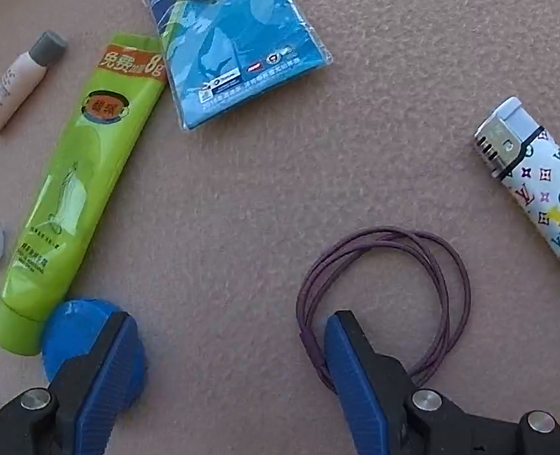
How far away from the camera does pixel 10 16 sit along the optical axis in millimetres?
223

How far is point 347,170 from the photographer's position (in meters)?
0.132

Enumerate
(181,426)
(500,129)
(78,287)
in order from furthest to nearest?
(78,287), (181,426), (500,129)

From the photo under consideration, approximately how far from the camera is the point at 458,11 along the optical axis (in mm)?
125

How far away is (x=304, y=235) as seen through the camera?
0.439ft

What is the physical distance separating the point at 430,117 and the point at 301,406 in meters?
0.103

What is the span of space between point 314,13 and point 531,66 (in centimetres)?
8.4

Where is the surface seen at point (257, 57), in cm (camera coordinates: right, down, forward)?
(-0.7, -6.1, 13.9)

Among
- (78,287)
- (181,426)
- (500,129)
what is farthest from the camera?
(78,287)

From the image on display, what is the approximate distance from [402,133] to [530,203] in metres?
0.047

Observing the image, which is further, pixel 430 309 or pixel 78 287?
pixel 78 287

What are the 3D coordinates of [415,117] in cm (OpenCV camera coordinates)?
(4.5, -3.6, 12.6)

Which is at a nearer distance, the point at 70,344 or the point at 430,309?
the point at 430,309

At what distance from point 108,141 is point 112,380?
0.332 ft

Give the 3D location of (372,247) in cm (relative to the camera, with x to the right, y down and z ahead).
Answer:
(2.9, 0.6, 12.6)

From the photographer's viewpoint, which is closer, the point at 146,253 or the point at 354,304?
the point at 354,304

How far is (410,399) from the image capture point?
0.079 meters

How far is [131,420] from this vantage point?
14.5 centimetres

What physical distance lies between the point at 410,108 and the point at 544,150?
47mm

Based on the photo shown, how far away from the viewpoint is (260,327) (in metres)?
0.134

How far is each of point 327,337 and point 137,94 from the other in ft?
0.391

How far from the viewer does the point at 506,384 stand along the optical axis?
0.106 m

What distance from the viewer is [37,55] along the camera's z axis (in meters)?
0.177
